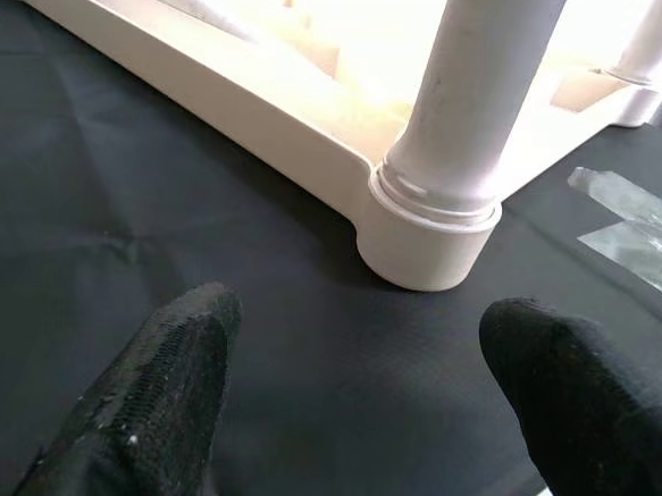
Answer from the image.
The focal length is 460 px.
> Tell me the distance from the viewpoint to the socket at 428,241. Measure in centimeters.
The depth is 16.8 cm.
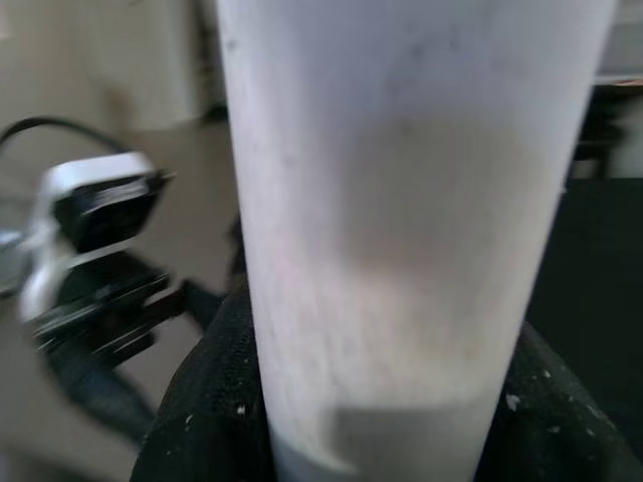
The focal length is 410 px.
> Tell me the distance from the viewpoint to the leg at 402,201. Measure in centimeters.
The depth is 4.9 cm.
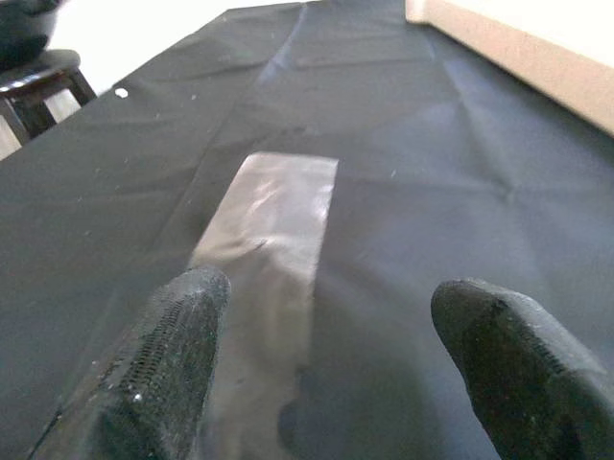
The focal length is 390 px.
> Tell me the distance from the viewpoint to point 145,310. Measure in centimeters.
The depth is 7.3 cm.
